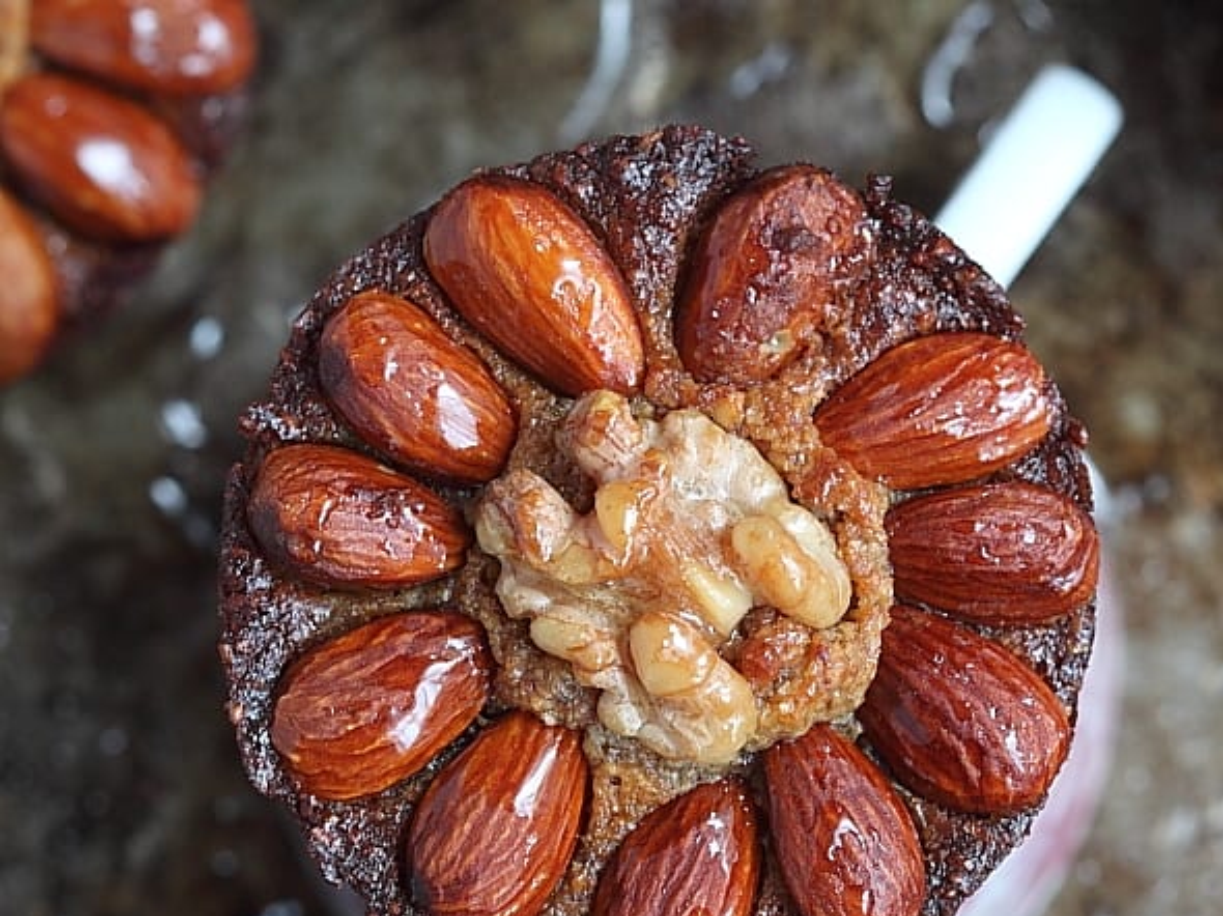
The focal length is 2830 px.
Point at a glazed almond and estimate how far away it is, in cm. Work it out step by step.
Position in the image: (940, 411)
Opposite edges: (819, 434), (1047, 388)
Apparent size = sqrt((1047 - 819)^2 + (434 - 388)^2) = 233 px
Real size ≈ 2.3 cm
Distance = focal length * real size / apparent size = 2830 * 2.3 / 233 = 27.9 cm
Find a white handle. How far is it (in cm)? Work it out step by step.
Position in the image: (1031, 168)
Opposite edges: (973, 258), (1093, 79)
Apparent size = sqrt((1093 - 973)^2 + (258 - 79)^2) = 216 px
Real size ≈ 2.4 cm
Distance = focal length * real size / apparent size = 2830 * 2.4 / 216 = 31.4 cm
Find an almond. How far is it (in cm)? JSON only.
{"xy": [844, 844], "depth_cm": 28.0}
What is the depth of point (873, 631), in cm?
28.3
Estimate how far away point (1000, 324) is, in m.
0.29
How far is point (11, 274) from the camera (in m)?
0.38
